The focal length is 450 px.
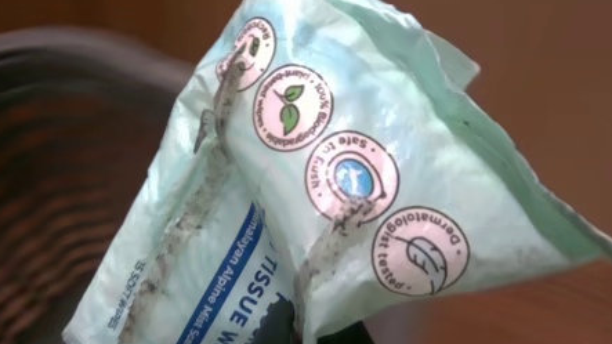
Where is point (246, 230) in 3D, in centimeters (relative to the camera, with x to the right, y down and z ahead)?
(-1.3, 1.3, 9.9)

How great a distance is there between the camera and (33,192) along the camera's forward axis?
340mm

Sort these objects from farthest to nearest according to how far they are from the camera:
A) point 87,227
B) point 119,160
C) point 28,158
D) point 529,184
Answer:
point 87,227 > point 119,160 > point 28,158 > point 529,184

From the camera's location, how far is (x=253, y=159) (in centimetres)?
8.9

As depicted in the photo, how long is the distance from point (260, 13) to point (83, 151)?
0.297 meters

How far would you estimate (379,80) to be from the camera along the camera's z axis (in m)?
0.083

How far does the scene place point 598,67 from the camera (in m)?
0.472

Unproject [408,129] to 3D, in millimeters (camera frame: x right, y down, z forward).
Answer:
(18, -8, 81)

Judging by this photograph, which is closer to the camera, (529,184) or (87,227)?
(529,184)

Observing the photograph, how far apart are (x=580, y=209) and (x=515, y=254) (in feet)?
2.068

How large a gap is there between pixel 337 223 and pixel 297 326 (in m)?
0.021

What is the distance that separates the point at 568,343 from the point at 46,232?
0.561 metres

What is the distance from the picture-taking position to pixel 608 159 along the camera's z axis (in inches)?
21.28

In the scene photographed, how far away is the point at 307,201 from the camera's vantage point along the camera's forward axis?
85 millimetres

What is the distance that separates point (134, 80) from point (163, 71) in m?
0.021

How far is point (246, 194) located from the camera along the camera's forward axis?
97 millimetres

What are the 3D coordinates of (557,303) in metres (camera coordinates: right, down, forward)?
(0.313, 0.163, 0.551)

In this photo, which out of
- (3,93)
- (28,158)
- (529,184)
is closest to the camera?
(529,184)

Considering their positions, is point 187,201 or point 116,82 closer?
point 187,201

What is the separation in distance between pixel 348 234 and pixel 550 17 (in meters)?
0.473

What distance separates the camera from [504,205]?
0.256 feet

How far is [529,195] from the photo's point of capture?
7.8 centimetres

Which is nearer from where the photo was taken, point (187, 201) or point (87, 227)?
point (187, 201)
